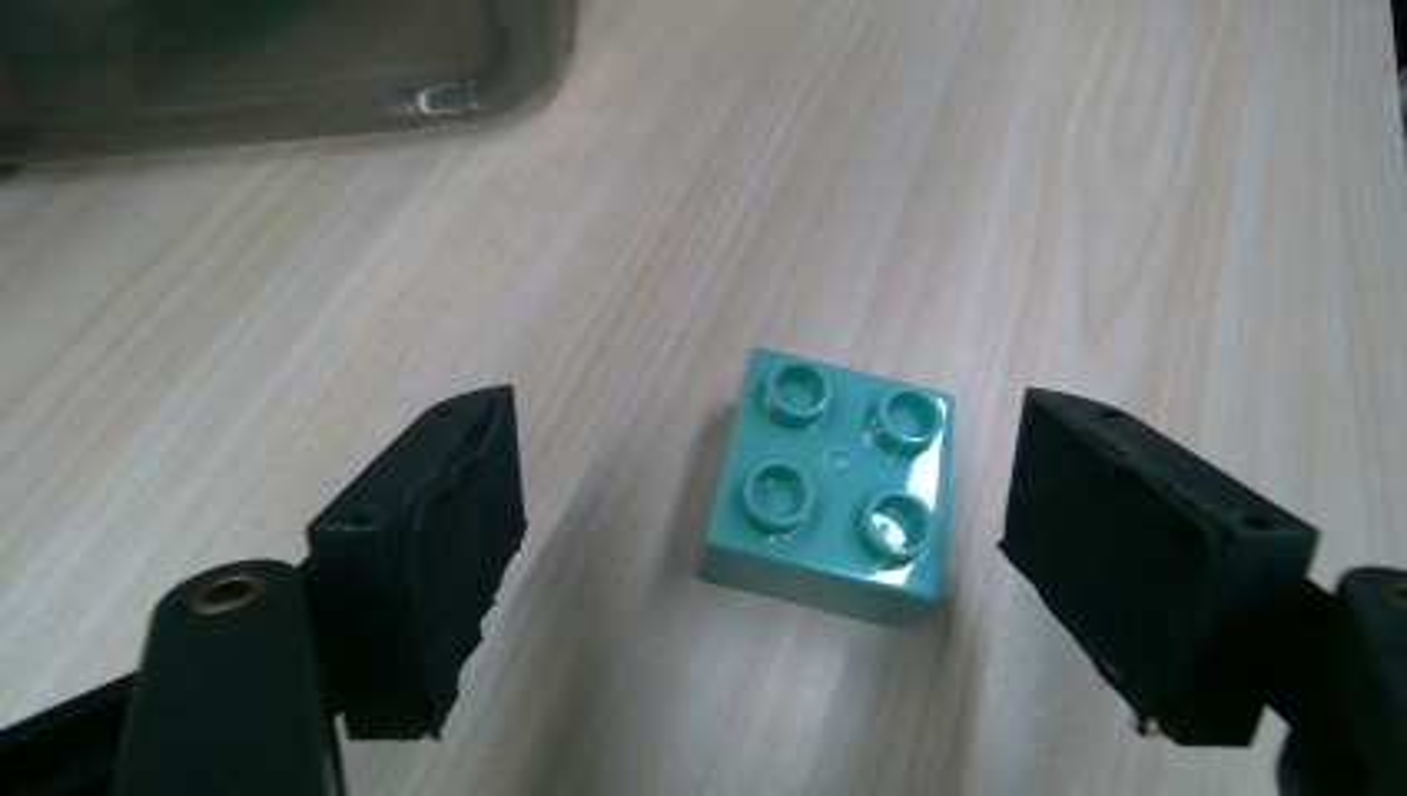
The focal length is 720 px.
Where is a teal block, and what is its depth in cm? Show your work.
Position in the image: (837, 489)
Edges: (726, 462), (945, 515)
Span in pixels = sqrt((945 - 726)^2 + (515 - 462)^2) = 225 px
True span ≈ 3.1 cm
Distance = focal length * true span / span in pixels = 720 * 3.1 / 225 = 9.9 cm
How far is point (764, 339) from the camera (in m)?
0.133
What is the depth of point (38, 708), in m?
0.096
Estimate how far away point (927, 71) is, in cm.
17.3
